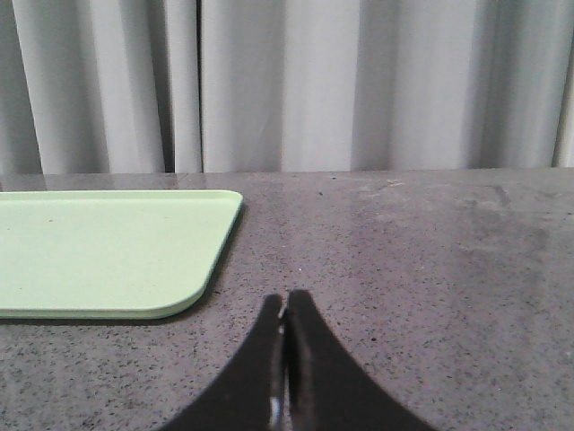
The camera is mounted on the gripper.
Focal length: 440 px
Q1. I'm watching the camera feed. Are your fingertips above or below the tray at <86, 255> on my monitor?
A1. below

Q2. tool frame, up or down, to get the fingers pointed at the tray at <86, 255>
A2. down

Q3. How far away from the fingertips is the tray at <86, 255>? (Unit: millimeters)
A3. 339 mm

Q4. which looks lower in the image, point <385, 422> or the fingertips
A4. point <385, 422>

